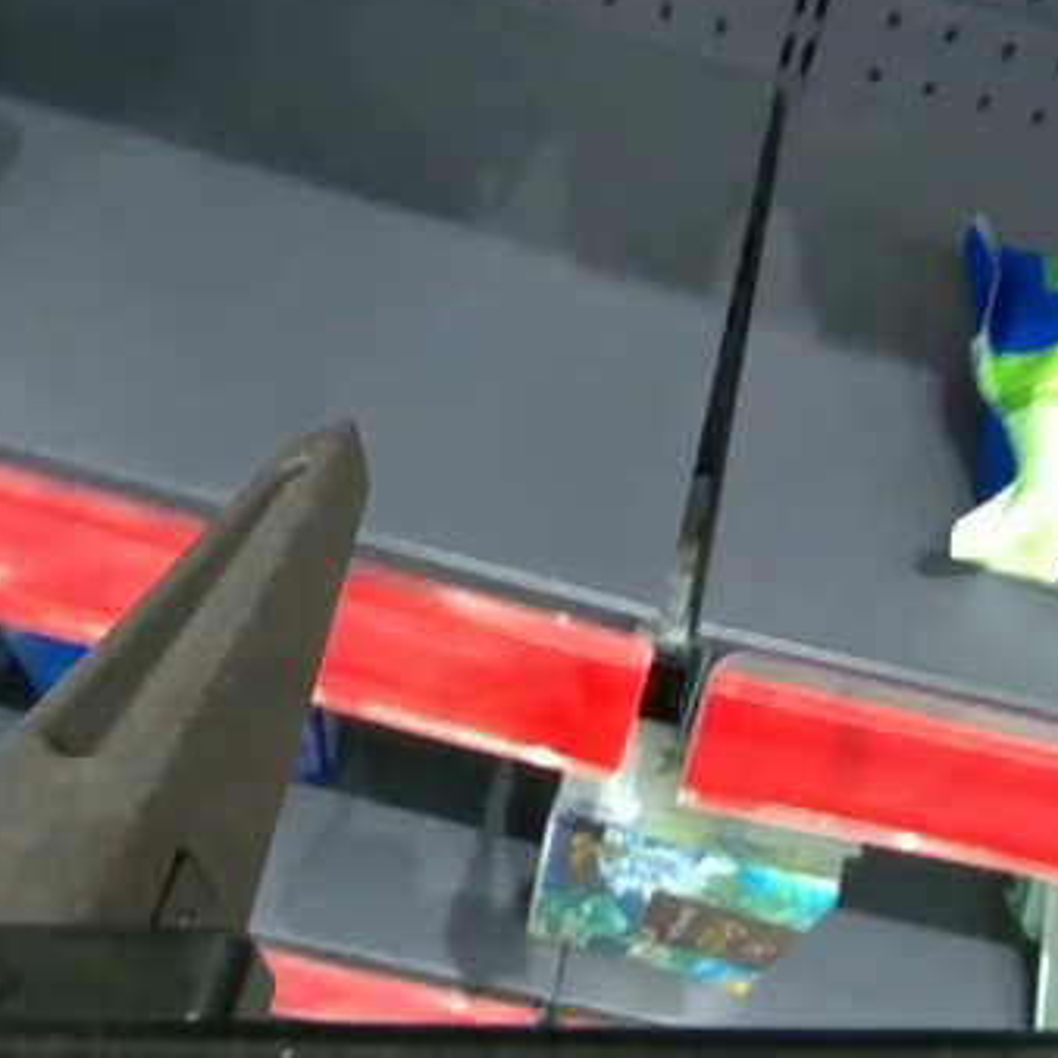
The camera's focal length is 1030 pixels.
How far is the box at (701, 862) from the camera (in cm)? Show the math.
True size ≈ 13.6 cm
Edges: (553, 818), (835, 902)
Apparent size = √((835 − 553)² + (902 − 818)²) = 294 px
Depth = focal length × true size ÷ apparent size = 1030 × 13.6 ÷ 294 = 47.6 cm
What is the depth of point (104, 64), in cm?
36.0
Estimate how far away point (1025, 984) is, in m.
0.630
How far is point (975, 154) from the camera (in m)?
0.441
